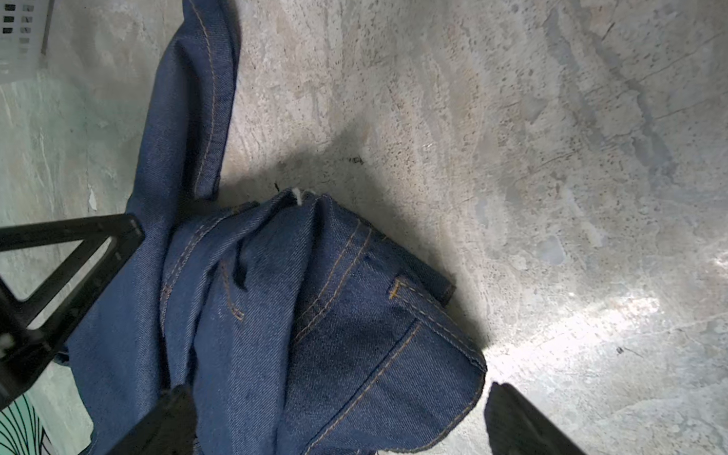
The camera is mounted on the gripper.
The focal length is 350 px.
depth of the spot at column 397, row 447 (m) = 0.174
sensor-to-spot at column 137, row 390 distance (m) = 0.231
measured depth of the spot at column 726, row 381 (m) = 0.142
